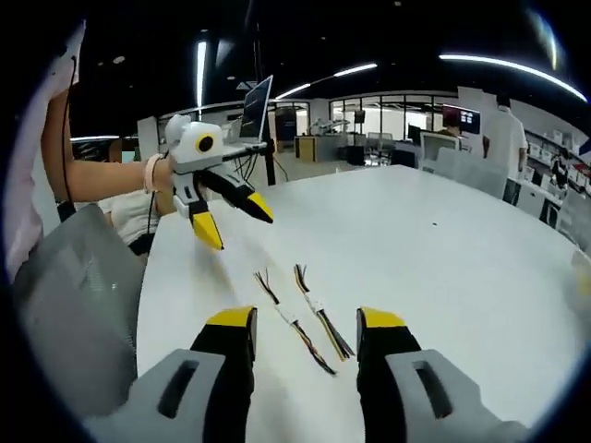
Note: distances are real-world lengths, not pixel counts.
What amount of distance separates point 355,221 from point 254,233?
0.712 feet

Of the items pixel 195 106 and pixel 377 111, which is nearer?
pixel 195 106

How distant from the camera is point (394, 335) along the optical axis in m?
0.070

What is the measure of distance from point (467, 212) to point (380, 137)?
549.8 centimetres

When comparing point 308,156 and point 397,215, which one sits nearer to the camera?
point 397,215

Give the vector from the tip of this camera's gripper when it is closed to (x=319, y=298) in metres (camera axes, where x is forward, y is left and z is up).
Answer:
(0.106, -0.011, -0.038)

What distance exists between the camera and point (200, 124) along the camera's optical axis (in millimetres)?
214

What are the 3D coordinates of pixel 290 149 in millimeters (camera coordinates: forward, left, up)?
(5843, 381, 2363)

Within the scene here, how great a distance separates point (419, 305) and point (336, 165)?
16.015ft

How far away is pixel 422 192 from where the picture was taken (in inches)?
22.84

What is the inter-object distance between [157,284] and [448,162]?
1.283m

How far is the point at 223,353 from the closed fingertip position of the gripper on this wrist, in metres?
0.078

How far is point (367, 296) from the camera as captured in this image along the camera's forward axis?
22.8 cm

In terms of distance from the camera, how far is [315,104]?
5.529 m

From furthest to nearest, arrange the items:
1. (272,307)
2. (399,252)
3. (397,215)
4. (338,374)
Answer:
(397,215) > (399,252) > (272,307) > (338,374)

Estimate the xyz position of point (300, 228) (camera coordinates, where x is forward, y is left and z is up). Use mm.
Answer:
(397, 4, -8)

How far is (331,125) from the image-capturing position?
5266 mm

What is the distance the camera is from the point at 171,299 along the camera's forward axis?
0.224 m

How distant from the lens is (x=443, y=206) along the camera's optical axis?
1.547ft

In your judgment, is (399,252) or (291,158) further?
(291,158)

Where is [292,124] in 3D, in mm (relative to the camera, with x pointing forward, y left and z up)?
(5625, 325, 3205)

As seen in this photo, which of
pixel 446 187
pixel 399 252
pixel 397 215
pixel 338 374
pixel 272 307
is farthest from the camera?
pixel 446 187

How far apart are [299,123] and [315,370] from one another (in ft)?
21.561

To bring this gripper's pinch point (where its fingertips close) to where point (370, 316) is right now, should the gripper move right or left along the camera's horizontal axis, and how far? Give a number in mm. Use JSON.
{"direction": "right", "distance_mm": 22}

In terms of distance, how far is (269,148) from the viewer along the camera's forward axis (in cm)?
76.4

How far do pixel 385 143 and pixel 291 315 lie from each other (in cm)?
576.6

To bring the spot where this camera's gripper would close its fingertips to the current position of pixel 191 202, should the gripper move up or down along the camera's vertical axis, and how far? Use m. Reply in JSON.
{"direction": "up", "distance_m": 0.084}
